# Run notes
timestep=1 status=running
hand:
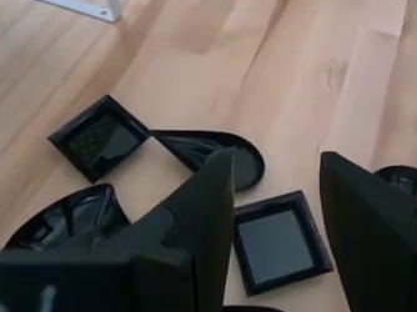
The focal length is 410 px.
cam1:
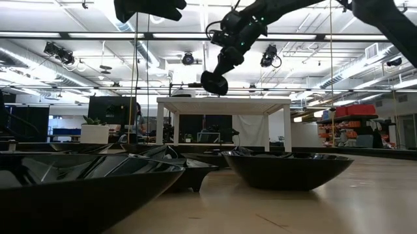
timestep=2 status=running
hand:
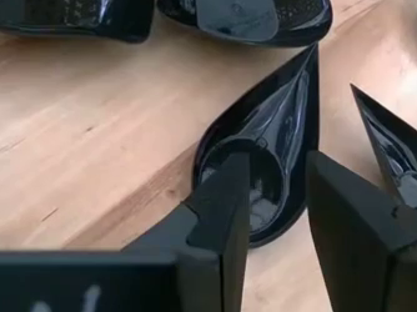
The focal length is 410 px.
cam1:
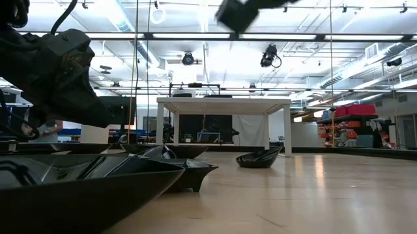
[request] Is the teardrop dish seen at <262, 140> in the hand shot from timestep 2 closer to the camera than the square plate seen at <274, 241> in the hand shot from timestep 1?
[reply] yes
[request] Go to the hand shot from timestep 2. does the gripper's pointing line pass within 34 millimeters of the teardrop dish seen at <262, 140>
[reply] yes
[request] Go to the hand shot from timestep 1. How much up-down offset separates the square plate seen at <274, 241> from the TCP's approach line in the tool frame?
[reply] down 142 millimeters
